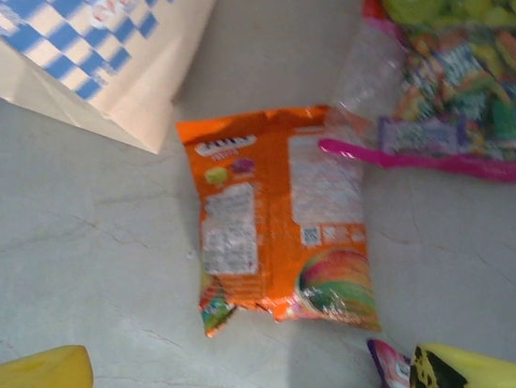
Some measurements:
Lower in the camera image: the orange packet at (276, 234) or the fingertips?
The fingertips are lower in the camera image.
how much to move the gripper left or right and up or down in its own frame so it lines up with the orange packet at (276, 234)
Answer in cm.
To center the orange packet at (276, 234) on the tool axis, the gripper moves 1.9 centimetres to the right and 3.5 centimetres down.
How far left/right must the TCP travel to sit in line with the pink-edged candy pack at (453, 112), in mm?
128 millimetres to the right or so.
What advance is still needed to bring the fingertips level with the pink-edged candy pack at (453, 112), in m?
About 0.167 metres along the axis.
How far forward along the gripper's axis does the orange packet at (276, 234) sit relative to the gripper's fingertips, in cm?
Something like 13.9 centimetres.
